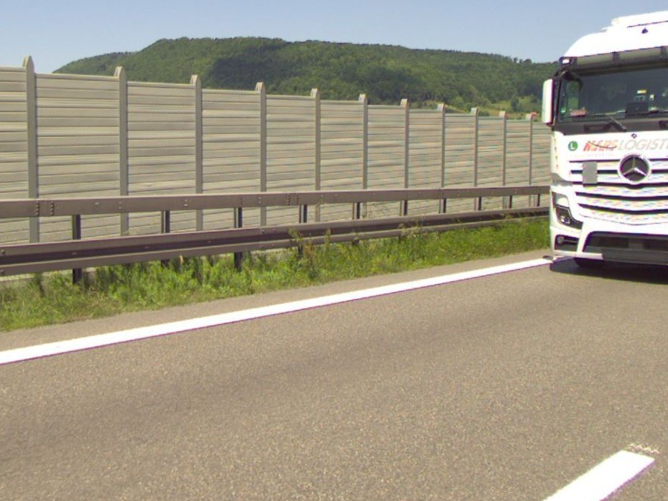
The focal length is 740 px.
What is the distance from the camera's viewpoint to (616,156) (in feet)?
37.3

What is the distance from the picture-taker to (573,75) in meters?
12.0

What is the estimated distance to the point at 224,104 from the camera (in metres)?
15.7

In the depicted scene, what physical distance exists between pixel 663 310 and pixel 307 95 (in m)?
10.7

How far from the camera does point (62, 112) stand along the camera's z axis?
12.5 meters

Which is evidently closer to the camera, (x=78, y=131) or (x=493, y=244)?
(x=78, y=131)

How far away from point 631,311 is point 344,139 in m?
11.3

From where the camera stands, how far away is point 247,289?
899cm

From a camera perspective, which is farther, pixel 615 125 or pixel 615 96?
pixel 615 96

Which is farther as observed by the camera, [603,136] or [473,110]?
[473,110]

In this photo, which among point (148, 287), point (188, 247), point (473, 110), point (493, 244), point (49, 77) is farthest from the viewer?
point (473, 110)

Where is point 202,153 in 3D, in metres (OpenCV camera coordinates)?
(-2.75, -1.93, 15.33)

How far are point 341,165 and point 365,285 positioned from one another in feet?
31.3

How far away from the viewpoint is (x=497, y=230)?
1467 centimetres

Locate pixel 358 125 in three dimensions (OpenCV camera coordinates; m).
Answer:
(0.61, -3.12, 19.64)

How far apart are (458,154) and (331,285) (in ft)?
48.7

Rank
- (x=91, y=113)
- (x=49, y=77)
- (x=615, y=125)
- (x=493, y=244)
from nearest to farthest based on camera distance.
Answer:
(x=615, y=125) < (x=49, y=77) < (x=91, y=113) < (x=493, y=244)

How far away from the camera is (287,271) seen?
988 cm

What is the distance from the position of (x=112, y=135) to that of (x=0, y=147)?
2.34 metres

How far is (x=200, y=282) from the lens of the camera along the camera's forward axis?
29.5 ft

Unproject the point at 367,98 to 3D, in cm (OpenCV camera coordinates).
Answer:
(86, -384, 1977)

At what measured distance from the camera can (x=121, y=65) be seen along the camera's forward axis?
43.5 feet

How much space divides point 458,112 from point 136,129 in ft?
40.8
